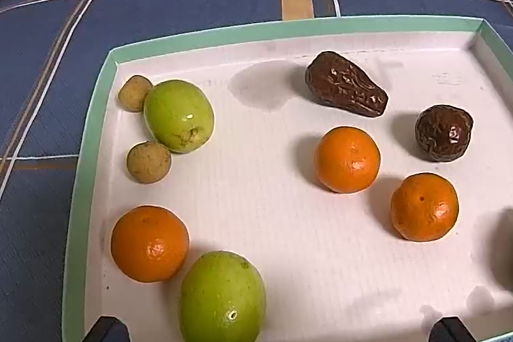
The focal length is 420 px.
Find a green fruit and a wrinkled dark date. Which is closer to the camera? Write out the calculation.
Green fruit: pixel (223, 295), depth ~ 16.3 cm
Wrinkled dark date: pixel (340, 83), depth ~ 24.0 cm
Compare the depths: 16.3 < 24.0
Closer to the camera: green fruit
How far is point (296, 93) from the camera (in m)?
0.27
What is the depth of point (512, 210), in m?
0.22
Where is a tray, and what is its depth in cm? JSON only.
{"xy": [355, 298], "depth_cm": 19.4}
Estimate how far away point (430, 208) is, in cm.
18.8
